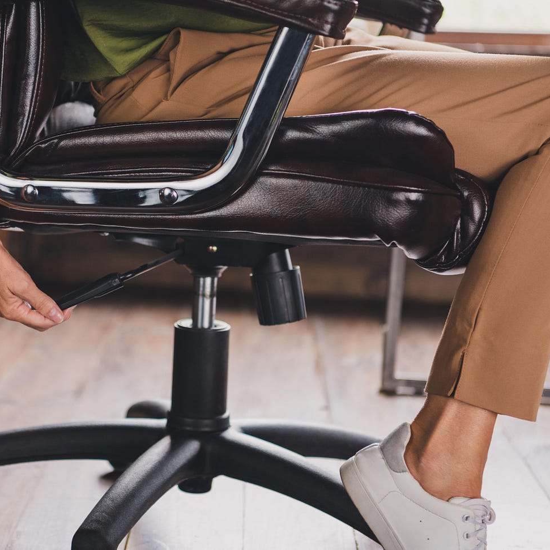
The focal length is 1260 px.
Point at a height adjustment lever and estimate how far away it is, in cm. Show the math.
Pixel: (111, 283)
Edges: (58, 304), (182, 251)
Size in the image = √((182 − 58)² + (304 − 251)²) = 135 px
Physical size ≈ 16.4 cm
Distance from the camera = focal length × physical size ÷ size in the image = 1260 × 16.4 ÷ 135 = 153.1 cm
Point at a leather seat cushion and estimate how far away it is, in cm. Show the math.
Pixel: (289, 184)
Edges: (17, 167), (487, 196)
Size in the image = √((487 − 17)² + (196 − 167)²) = 471 px
Physical size ≈ 50.7 cm
Distance from the camera = focal length × physical size ÷ size in the image = 1260 × 50.7 ÷ 471 = 135.6 cm
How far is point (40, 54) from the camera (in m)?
1.42
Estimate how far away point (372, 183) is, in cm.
133.2
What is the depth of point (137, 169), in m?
1.40
